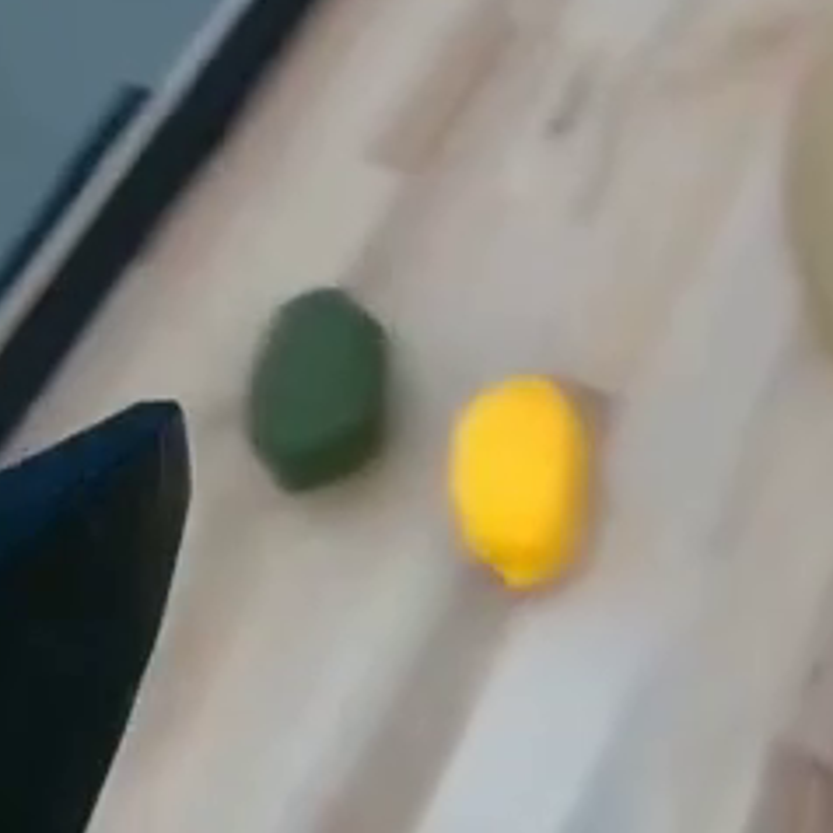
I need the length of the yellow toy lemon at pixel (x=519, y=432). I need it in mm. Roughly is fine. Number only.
71

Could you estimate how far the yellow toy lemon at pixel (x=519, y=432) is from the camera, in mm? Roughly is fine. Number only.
387

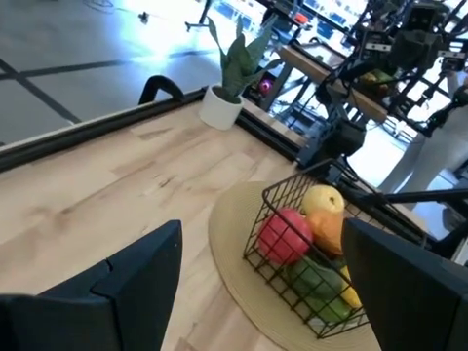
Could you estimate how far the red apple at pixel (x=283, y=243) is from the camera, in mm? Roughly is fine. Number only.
442

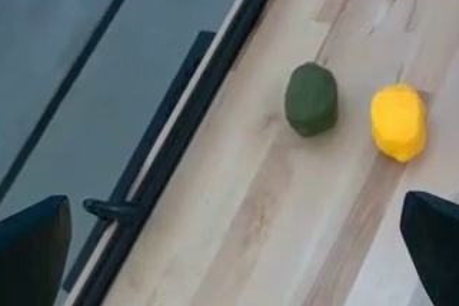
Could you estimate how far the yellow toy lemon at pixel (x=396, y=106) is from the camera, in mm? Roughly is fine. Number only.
400

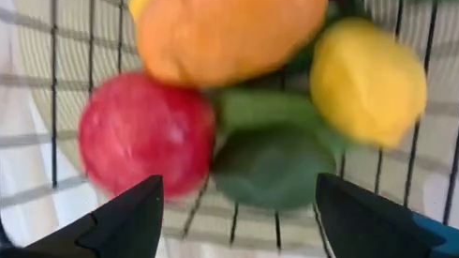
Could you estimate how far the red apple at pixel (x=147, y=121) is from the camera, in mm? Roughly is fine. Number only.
151

